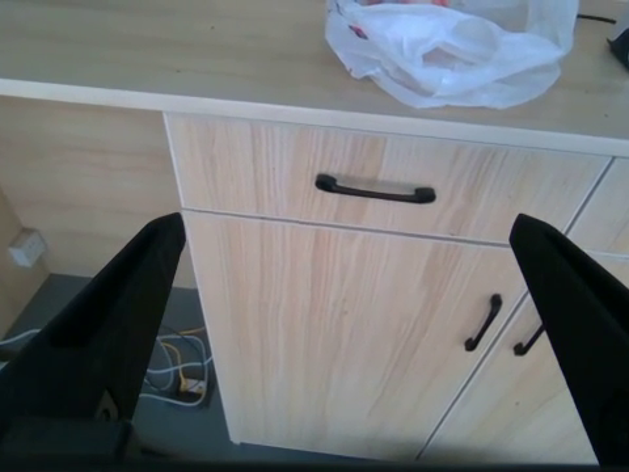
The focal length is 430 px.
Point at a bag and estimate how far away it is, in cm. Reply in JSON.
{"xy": [467, 53], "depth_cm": 37.4}
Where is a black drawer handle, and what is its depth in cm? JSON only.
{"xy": [422, 197], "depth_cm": 45.1}
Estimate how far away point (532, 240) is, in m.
0.123
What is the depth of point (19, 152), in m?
1.056
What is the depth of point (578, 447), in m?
0.875
